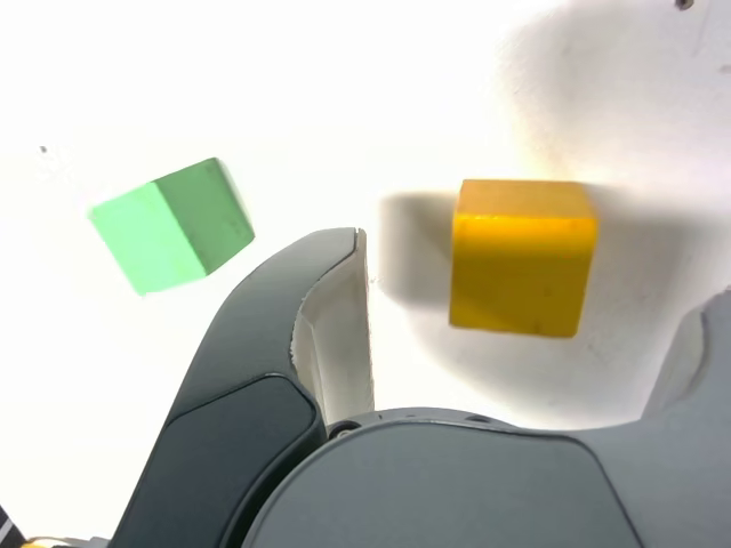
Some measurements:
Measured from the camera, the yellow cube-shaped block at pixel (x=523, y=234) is 0.131 m away.
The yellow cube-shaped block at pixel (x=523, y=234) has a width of 0.040 m.
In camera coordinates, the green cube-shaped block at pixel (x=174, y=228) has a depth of 0.166 m.
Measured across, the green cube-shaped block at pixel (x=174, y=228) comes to 0.054 m.
